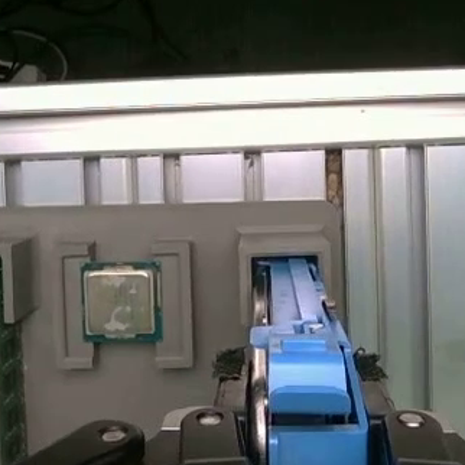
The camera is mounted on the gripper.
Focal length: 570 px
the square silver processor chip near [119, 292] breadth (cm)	3.4
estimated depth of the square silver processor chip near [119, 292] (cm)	26.3
